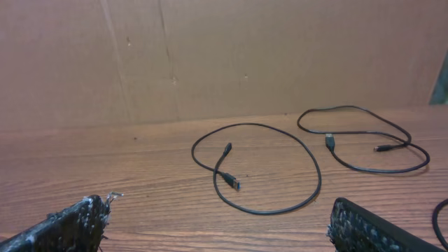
**Question:** Relative to the TCP, is the small plug at [231, 179] off to the right?
(1) No (2) Yes
**Answer:** 2

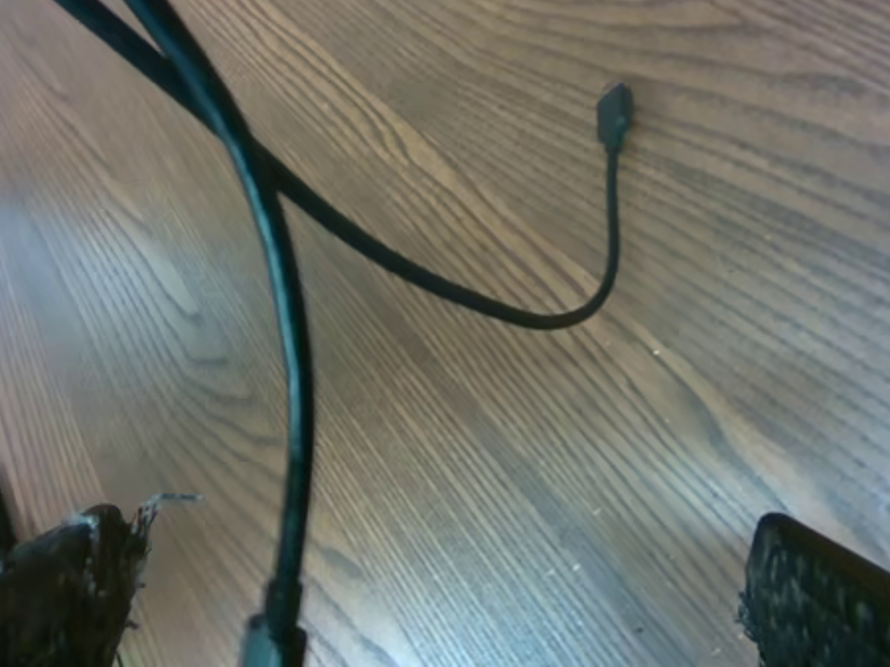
**Question:** Relative to the TCP, is the small plug at [618, 97] off to the right?
(1) Yes (2) No
**Answer:** 1

